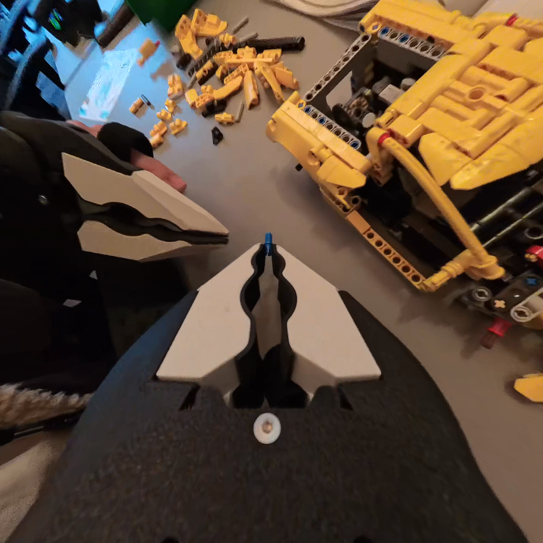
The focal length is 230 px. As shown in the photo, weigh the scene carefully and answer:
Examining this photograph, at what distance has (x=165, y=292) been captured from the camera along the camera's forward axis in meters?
0.219

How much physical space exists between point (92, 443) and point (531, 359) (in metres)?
0.190

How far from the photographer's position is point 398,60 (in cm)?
14.9

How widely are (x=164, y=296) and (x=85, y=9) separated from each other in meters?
0.638

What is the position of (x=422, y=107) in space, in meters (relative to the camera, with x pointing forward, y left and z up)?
(0.105, -0.069, 0.076)

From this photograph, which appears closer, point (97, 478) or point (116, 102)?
point (97, 478)

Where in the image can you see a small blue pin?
[268, 242]

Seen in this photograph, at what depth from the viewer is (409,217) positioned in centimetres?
14.8

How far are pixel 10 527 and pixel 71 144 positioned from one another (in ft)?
0.815

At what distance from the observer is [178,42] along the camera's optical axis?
332mm

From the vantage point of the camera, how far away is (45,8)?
0.497m

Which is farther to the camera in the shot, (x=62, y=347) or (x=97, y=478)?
(x=62, y=347)

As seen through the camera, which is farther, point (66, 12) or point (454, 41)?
point (66, 12)

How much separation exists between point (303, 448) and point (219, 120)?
29.7cm

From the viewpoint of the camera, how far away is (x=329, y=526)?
38mm

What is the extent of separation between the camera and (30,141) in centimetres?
13.1

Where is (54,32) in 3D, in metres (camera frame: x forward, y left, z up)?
(0.524, 0.499, 0.550)

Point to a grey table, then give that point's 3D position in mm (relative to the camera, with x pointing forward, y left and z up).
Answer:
[240, 181], at (230, 31, 91)

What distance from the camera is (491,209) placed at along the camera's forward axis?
0.106 meters

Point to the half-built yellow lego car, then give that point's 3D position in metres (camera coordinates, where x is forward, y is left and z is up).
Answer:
(434, 123), at (0.100, -0.072, 0.065)
